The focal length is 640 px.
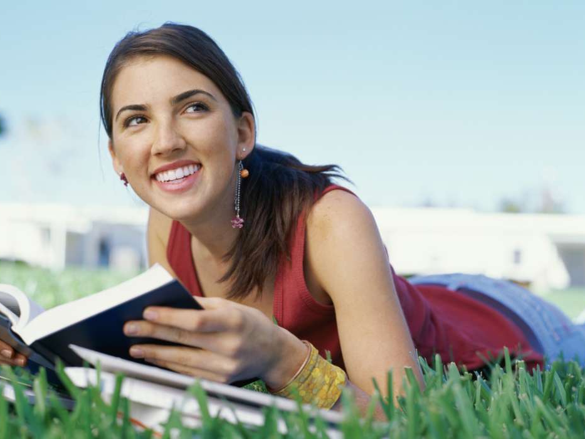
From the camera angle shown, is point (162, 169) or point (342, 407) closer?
point (342, 407)

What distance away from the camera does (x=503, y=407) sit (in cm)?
132

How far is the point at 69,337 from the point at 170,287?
0.26m

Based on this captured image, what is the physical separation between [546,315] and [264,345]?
2.50m

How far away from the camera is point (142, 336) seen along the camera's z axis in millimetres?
1285

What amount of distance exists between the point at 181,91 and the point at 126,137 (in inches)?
10.6

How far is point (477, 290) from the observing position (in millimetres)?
3657

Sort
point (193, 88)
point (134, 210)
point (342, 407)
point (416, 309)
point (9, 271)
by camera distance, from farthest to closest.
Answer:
point (134, 210) → point (9, 271) → point (416, 309) → point (193, 88) → point (342, 407)

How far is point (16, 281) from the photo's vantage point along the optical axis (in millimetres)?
7246

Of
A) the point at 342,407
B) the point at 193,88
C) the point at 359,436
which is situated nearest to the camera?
the point at 359,436

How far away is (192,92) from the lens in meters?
2.07

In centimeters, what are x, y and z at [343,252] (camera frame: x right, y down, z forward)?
(16, 10, 205)

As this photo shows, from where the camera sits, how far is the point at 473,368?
9.12ft

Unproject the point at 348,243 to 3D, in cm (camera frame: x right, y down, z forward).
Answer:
(18, 8, 204)

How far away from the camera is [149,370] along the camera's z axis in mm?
1172

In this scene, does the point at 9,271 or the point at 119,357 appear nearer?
the point at 119,357

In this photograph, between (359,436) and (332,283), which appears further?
(332,283)

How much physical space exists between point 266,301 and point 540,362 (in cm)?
135

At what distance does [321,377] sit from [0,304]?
2.52 feet

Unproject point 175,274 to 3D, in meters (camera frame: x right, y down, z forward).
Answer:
(-0.53, 0.25, 2.92)

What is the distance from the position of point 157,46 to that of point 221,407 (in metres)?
1.36

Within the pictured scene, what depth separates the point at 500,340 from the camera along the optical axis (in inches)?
128

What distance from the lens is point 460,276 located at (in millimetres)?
3934
